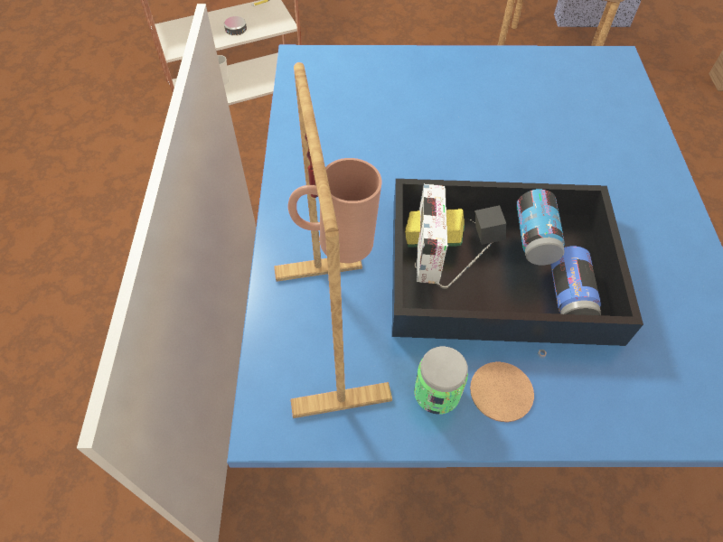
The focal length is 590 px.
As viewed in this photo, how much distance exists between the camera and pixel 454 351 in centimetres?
88.2

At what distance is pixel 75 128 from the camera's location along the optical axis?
2.39 m

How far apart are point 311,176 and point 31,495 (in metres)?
1.37

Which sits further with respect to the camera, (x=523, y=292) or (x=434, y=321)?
(x=523, y=292)

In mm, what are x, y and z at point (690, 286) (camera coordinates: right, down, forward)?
(602, 29, 1071)

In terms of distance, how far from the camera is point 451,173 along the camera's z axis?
1.23m

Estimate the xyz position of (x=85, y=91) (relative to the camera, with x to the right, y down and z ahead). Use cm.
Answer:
(-118.9, -77.3, 252.3)

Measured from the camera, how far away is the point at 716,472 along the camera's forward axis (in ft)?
5.35

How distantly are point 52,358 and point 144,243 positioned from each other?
1059mm

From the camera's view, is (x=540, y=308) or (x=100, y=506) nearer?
(x=540, y=308)

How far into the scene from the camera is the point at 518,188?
1.10m

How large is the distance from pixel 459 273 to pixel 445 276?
0.03 meters

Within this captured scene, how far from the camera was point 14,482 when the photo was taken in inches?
63.13

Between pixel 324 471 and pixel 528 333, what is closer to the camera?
pixel 528 333

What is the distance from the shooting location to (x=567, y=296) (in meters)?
0.99

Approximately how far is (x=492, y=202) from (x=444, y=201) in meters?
0.14

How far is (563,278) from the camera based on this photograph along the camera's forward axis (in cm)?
100.8
